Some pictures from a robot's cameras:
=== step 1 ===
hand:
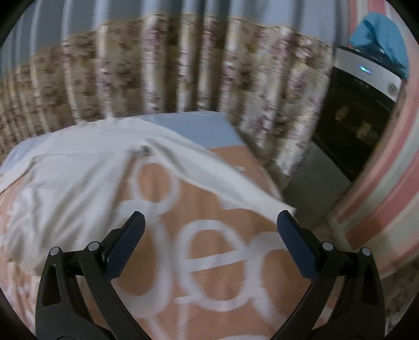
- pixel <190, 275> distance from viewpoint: 7.2 in
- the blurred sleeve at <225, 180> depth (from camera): 12.4 in
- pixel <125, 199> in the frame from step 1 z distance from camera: 10.5 in
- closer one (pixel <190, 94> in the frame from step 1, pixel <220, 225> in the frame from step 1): pixel <220, 225> in the frame from step 1
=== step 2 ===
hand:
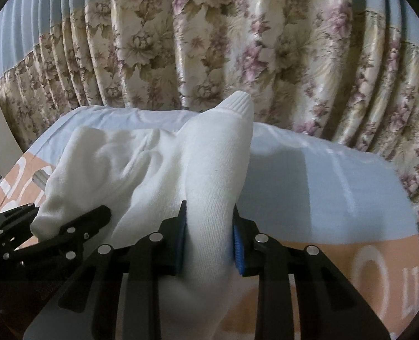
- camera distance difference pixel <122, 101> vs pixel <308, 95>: 9.3 in
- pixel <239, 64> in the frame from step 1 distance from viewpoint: 22.4 in
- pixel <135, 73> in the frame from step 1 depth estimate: 23.4 in
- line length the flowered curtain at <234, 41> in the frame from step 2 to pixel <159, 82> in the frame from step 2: 12.4 in
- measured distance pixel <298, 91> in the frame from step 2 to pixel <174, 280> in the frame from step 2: 22.3 in
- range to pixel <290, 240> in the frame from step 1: 3.2 in
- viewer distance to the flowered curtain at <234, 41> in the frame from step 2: 16.2 in
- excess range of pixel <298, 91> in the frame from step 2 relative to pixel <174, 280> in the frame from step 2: 14.5 in
